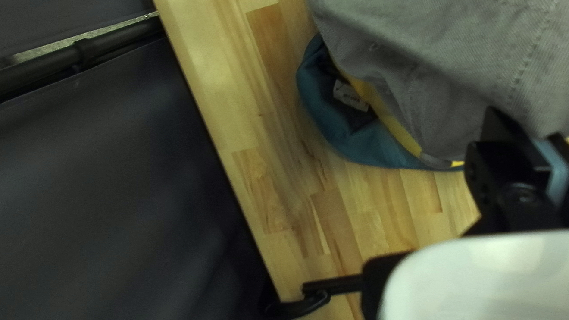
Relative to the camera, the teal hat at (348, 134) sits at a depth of 56.7 cm.
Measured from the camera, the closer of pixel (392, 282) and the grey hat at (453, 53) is pixel (392, 282).
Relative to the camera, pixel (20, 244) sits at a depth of 43.1 cm.
